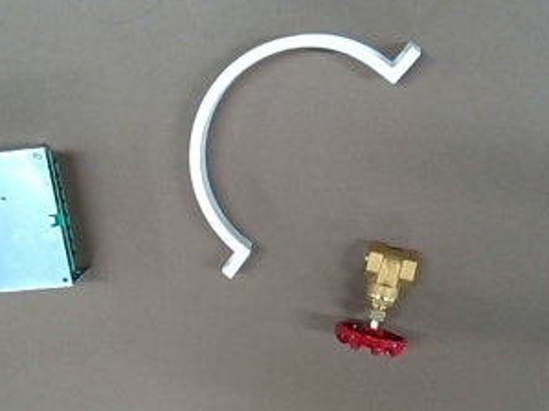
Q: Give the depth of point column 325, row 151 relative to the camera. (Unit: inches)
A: 19.6 inches
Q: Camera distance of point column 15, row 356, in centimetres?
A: 55.2 centimetres
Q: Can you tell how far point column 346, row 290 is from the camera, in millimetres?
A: 521 millimetres
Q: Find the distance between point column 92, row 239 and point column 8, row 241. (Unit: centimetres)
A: 6.1 centimetres
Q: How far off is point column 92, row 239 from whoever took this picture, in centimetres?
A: 52.5 centimetres
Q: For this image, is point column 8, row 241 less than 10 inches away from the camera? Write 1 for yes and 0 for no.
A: 0
